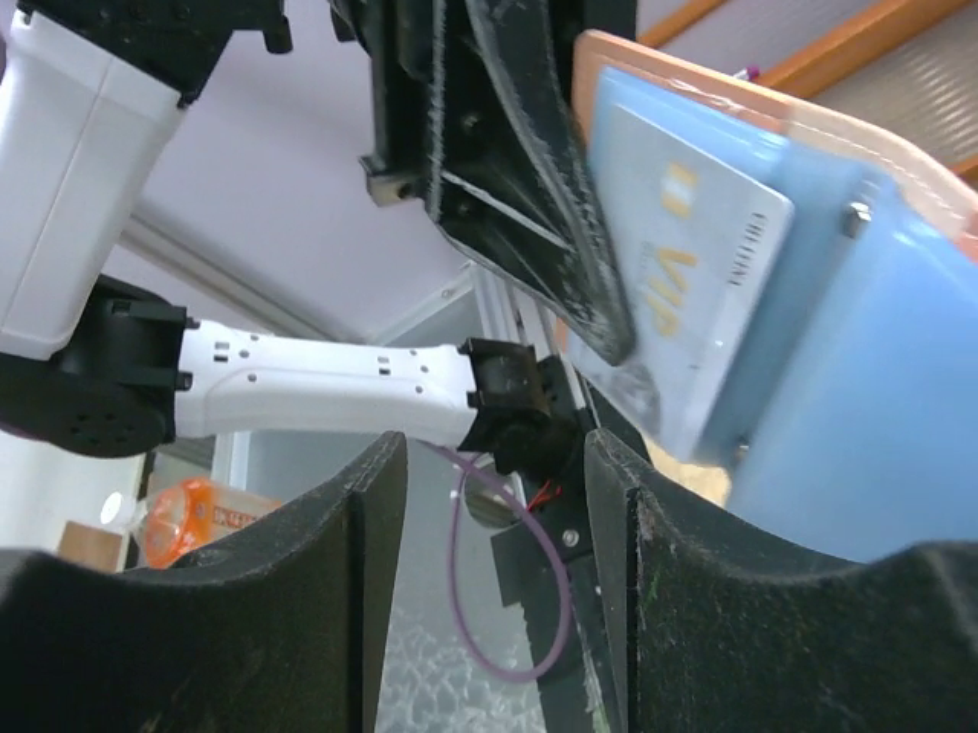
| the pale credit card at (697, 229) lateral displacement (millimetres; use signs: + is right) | 46 |
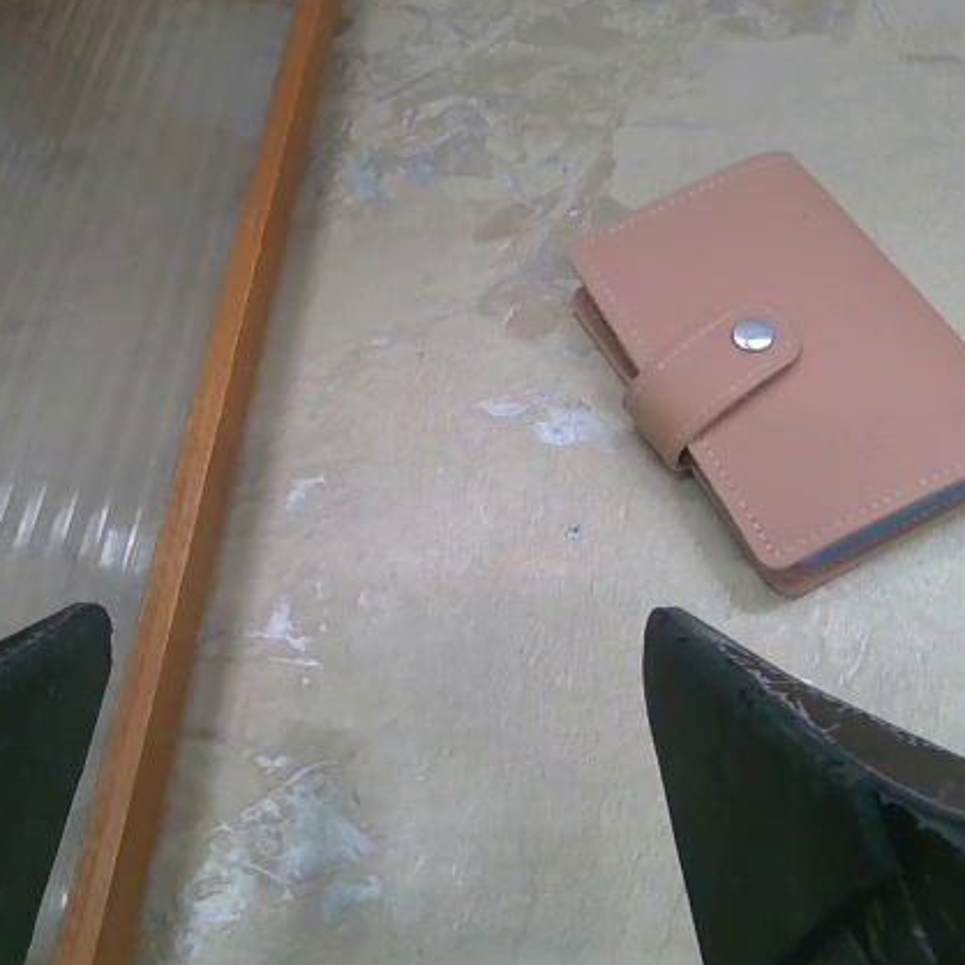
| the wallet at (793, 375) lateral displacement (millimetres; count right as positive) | 97 |
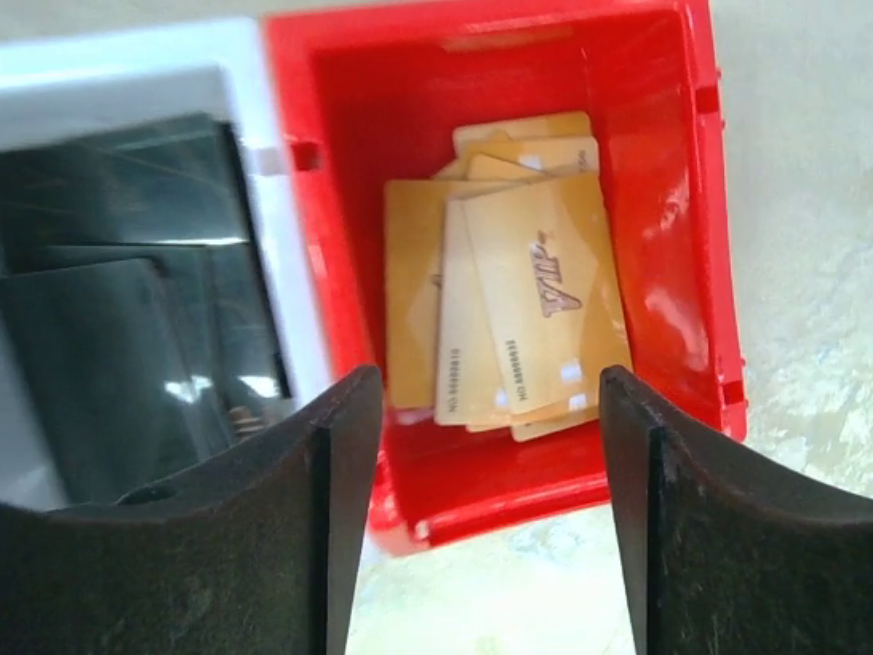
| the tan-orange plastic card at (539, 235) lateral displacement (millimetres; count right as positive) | 18 |
